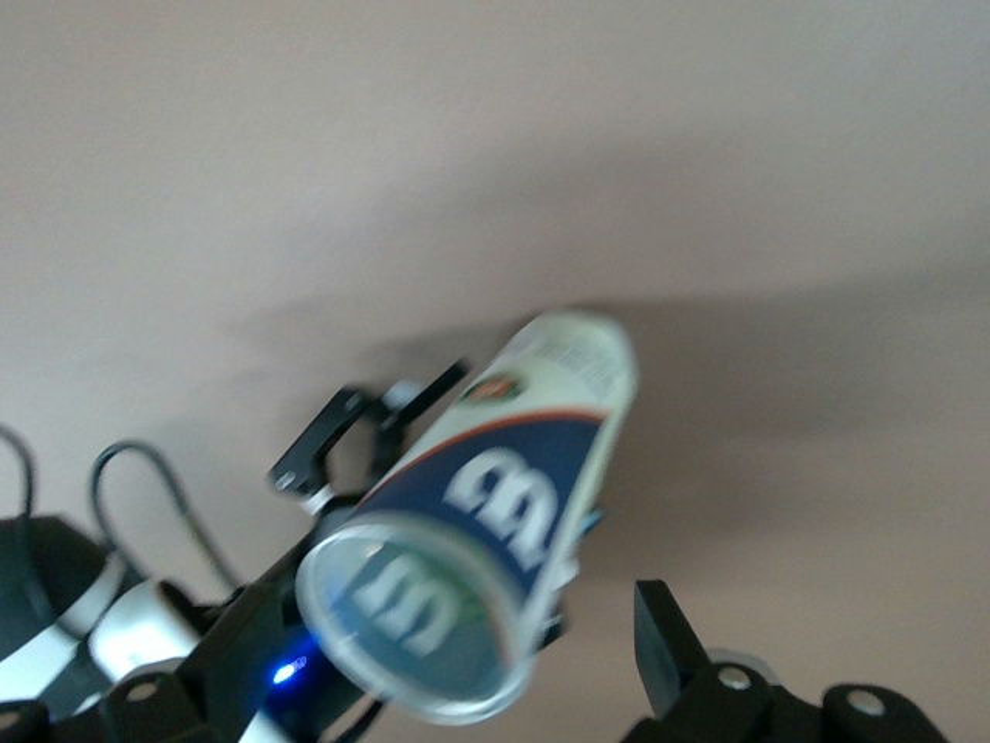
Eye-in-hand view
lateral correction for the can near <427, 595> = 1.2 centimetres left
